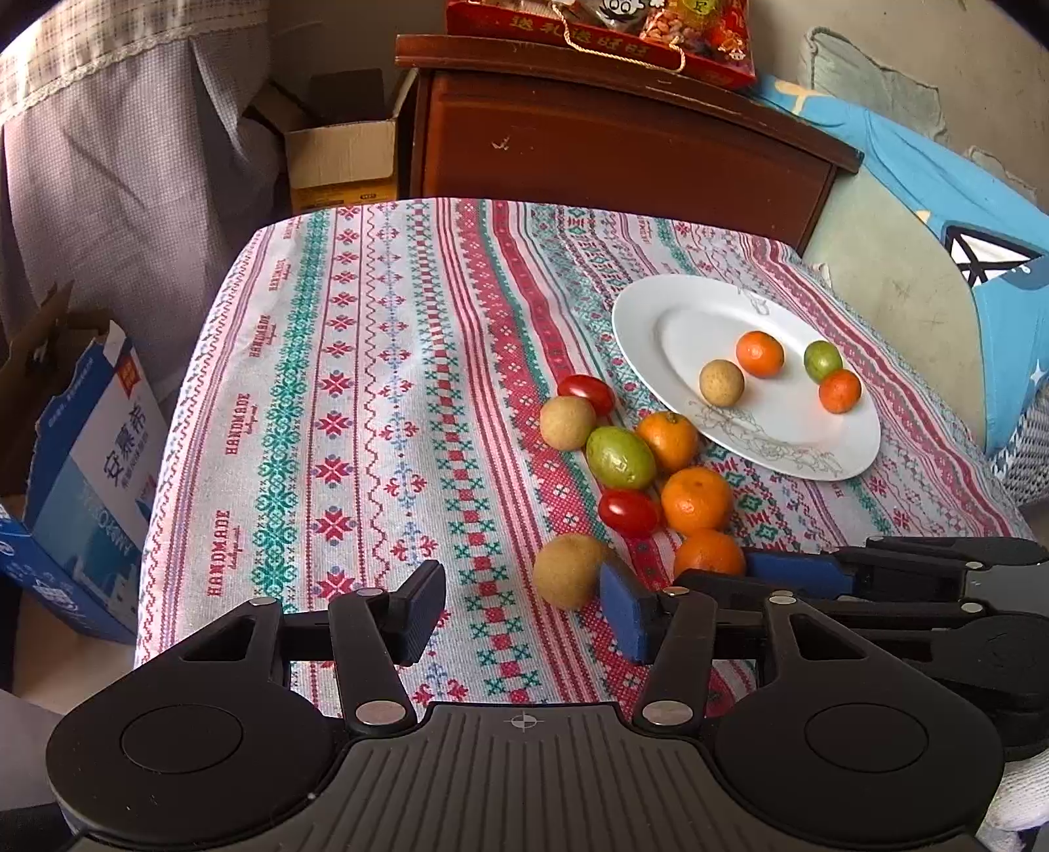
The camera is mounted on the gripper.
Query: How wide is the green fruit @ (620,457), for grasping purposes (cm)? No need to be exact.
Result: ~3cm
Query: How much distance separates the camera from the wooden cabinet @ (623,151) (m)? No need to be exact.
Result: ~0.38m
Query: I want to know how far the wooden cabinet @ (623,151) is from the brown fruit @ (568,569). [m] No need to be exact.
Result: ~0.39m
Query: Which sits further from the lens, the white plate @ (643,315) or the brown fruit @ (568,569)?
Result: the white plate
